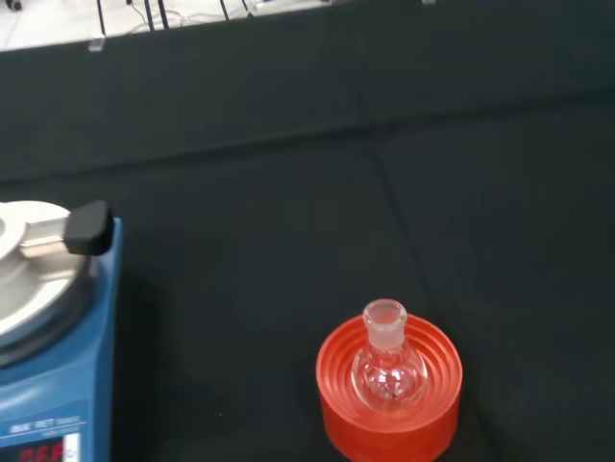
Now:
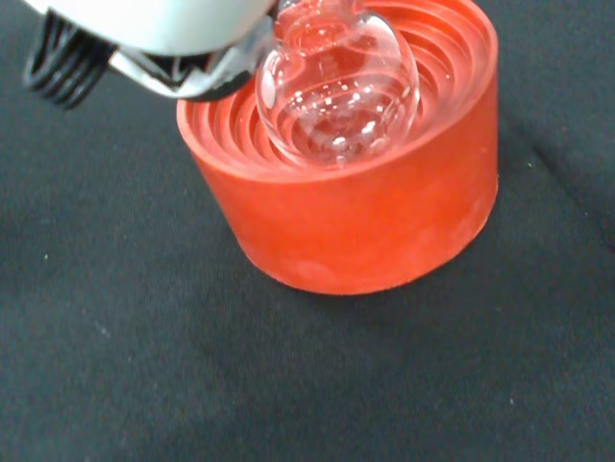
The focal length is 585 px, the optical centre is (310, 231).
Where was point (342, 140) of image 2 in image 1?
[387, 399]
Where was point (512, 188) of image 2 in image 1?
[462, 430]
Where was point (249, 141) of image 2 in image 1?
[343, 388]
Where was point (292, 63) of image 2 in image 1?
[372, 362]
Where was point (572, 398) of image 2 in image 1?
out of view
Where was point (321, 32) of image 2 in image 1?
[388, 354]
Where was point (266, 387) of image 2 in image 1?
out of view
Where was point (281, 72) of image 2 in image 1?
[365, 364]
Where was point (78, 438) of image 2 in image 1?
out of view
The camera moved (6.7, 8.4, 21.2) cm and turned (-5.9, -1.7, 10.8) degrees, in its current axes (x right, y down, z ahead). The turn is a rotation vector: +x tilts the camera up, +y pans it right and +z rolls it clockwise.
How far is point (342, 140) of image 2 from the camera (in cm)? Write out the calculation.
In image 1: (387, 399)
Lens distortion: small
With the camera's turn undone = (387, 399) rotated by (5.9, 1.7, -10.8) degrees = (427, 318)
Shift in y = 318 - 140 = 178 px
Pixels from centre = 318 - 231 = 87 px
Depth = (focal length · move down - pixels from centre · move ahead) / shift = (585 · 8.4 - 87 · 21.2) / 178 = (4914 - 1844.4) / 178 = 3069.6 / 178 = 17.2 cm
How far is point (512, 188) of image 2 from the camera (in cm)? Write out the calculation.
In image 1: (462, 430)
Lens distortion: small
With the camera's turn undone = (462, 430) rotated by (5.9, 1.7, -10.8) degrees = (505, 334)
Shift in y = 334 - 188 = 146 px
Pixels from centre = 334 - 231 = 103 px
Depth = (focal length · move down - pixels from centre · move ahead) / shift = (585 · 8.4 - 103 · 21.2) / 146 = (4914 - 2183.6) / 146 = 2730.4 / 146 = 18.7 cm
